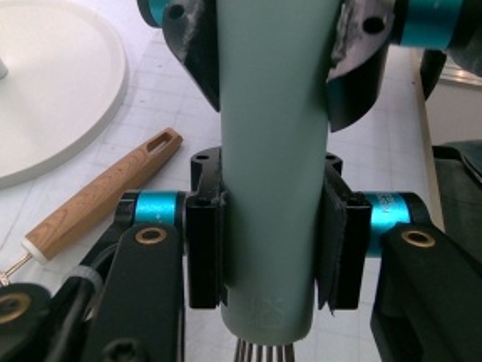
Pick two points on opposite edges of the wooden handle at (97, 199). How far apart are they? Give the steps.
True size ≈ 11.9 cm
Edges: (30, 253), (178, 135)
Size in pixels = √((178 − 30)² + (253 − 135)²) = 189 px
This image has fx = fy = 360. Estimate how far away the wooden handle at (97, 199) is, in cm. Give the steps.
Distance = focal length × true size / size in pixels = 360 × 11.9 / 189 = 22.7 cm
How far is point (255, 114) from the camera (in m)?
0.07
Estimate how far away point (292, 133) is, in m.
0.07
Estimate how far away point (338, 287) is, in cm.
7.9
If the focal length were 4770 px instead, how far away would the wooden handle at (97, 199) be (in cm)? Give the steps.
Distance = focal length × true size / size in pixels = 4770 × 11.9 / 189 = 300.3 cm
